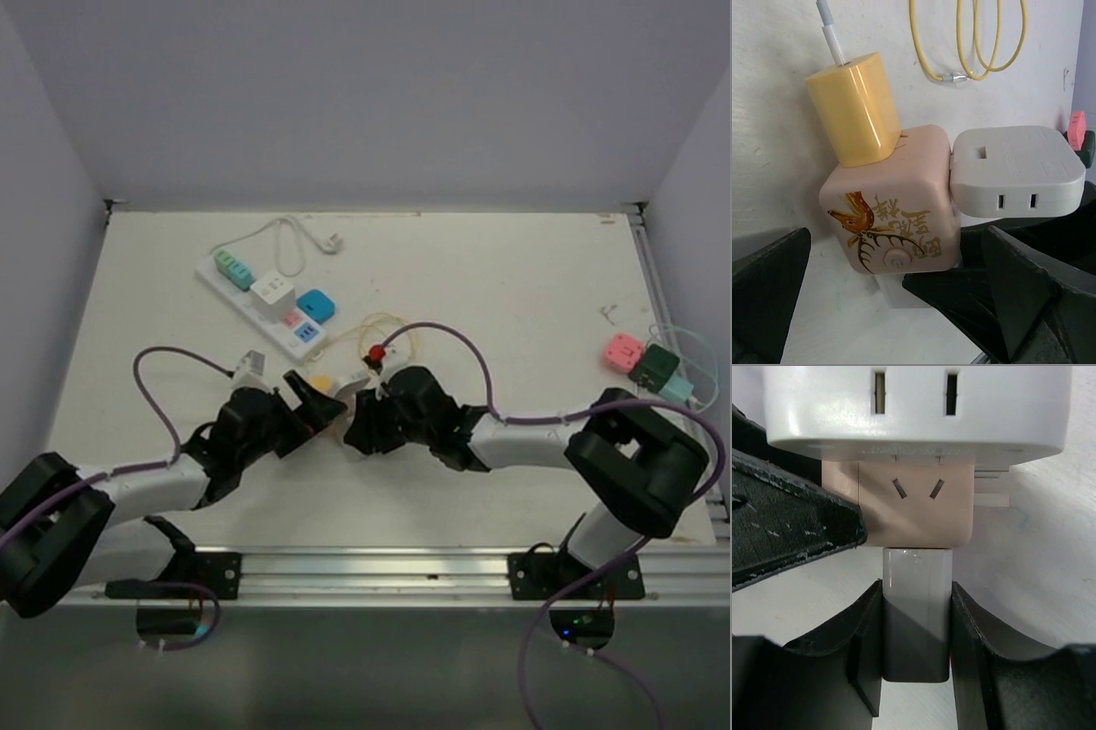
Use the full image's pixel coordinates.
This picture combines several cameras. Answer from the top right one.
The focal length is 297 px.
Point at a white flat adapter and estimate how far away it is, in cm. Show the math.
Pixel: (1018, 170)
Edges: (951, 172), (1085, 172)
Apparent size = 1085 - 951 = 134 px
Physical size ~ 5.3 cm
Distance from the camera = focal length * physical size / apparent size = 297 * 5.3 / 134 = 11.7 cm
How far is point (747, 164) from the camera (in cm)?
13.4
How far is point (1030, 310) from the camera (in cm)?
9.1
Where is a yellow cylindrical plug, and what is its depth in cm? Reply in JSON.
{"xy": [855, 106], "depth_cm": 11.9}
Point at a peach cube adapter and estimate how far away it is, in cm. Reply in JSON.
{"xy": [893, 220], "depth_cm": 12.8}
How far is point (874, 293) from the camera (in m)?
0.209
